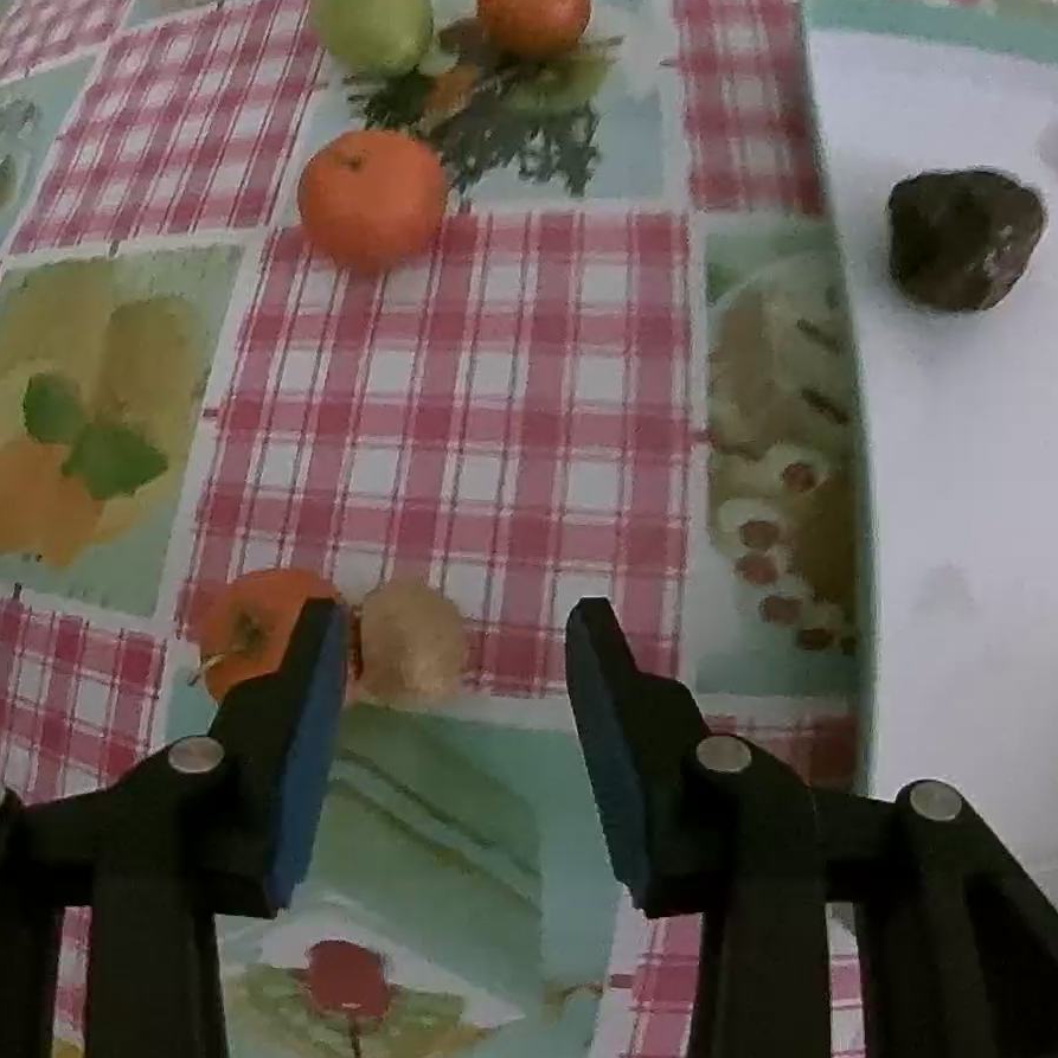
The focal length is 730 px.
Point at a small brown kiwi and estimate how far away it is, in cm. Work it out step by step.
Location: (414, 647)
Endpoints: (412, 578), (416, 703)
Size in the image = sqrt((416 - 412)^2 + (703 - 578)^2) = 125 px
True size ≈ 2.6 cm
Distance from the camera = focal length * true size / size in the image = 730 * 2.6 / 125 = 15.2 cm
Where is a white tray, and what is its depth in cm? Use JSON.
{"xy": [1045, 508], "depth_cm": 13.0}
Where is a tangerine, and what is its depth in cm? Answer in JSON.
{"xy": [250, 634], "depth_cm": 13.8}
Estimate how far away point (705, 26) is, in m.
0.20
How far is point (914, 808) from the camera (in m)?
0.06
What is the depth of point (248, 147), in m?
0.23
